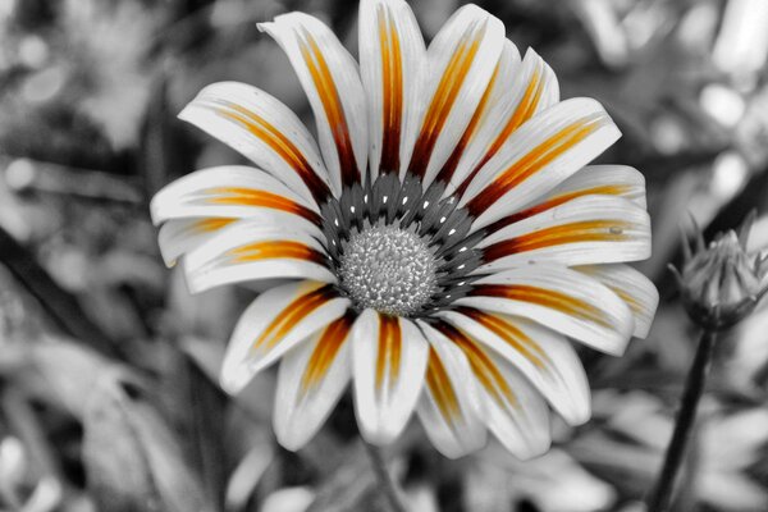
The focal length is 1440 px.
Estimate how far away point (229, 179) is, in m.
0.200
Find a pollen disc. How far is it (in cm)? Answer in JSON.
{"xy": [388, 270], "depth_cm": 24.1}
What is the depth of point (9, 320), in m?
0.305
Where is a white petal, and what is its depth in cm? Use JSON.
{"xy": [328, 92], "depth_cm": 21.7}
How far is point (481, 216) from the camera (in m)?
0.233
